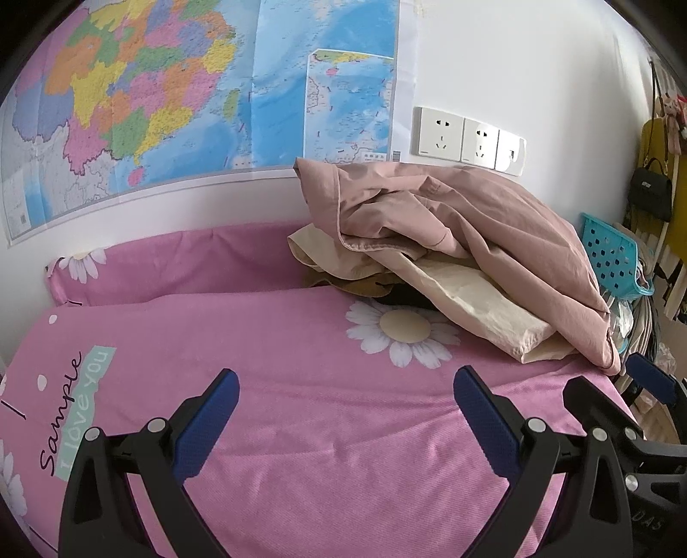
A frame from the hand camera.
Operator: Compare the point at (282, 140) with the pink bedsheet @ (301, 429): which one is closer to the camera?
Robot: The pink bedsheet @ (301, 429).
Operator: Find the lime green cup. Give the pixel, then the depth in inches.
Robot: Not in the image.
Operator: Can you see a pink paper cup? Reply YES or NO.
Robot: NO.
